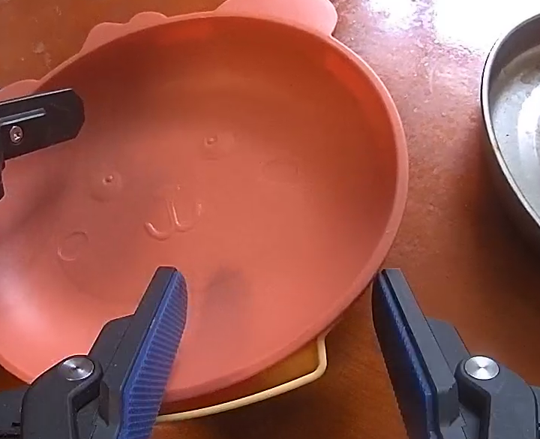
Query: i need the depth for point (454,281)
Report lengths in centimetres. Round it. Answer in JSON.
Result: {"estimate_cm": 14}
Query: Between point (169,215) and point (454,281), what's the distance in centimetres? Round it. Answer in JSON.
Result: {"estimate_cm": 10}
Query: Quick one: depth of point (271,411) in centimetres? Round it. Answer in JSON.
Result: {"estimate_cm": 14}
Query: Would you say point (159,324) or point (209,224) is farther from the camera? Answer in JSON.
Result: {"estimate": "point (209,224)"}
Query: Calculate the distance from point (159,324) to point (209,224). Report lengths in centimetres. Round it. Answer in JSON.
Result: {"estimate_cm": 6}
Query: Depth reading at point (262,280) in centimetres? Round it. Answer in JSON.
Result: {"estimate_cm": 14}
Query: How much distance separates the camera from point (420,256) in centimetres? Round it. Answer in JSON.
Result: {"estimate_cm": 15}
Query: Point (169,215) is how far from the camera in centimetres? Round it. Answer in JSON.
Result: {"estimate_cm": 16}
